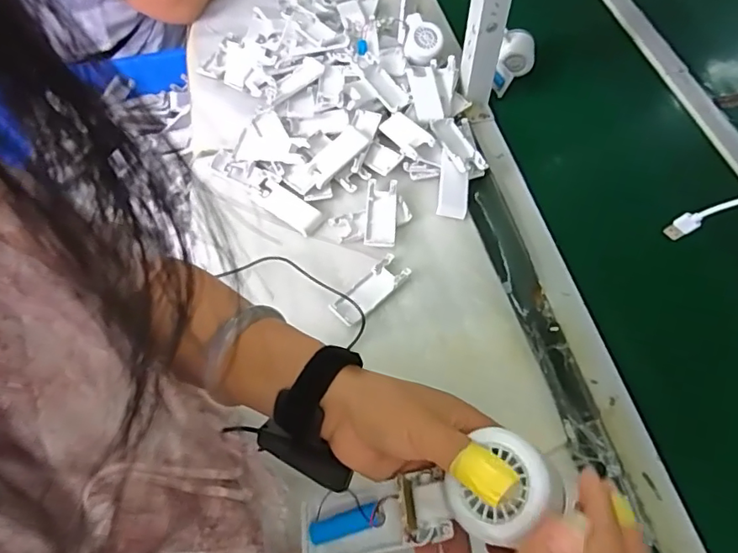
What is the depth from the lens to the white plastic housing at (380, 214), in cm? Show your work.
Edges: (390, 180), (386, 248)
True size across the line of sight ≈ 9.1 cm
Size in the image = √((390 − 386)² + (248 − 180)²) = 68 px
Focal length ≈ 530 px
Distance = focal length × true size ÷ size in the image = 530 × 9.1 ÷ 68 = 70.9 cm
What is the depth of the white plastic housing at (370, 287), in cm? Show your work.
Edges: (343, 324), (407, 268)
True size across the line of sight ≈ 10.4 cm
Size in the image = √((407 − 343)² + (324 − 268)²) = 85 px
Distance = focal length × true size ÷ size in the image = 530 × 10.4 ÷ 85 = 64.8 cm
